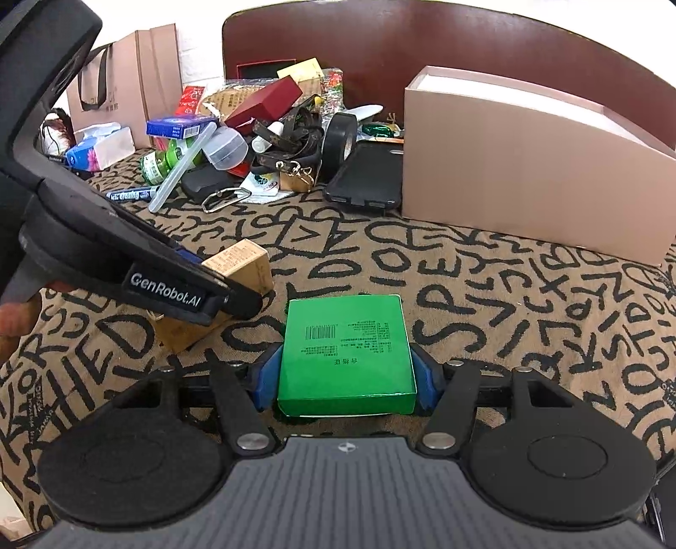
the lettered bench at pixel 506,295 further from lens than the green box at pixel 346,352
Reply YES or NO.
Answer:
YES.
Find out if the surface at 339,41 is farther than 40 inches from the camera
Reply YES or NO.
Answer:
NO.
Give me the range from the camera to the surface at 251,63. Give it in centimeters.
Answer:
About 45.9 centimeters.
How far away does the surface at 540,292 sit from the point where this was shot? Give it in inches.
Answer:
About 7.9 inches.
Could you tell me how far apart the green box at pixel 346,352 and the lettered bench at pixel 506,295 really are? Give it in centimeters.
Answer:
About 13.4 centimeters.
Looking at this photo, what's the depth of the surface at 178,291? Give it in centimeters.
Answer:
About 9.7 centimeters.
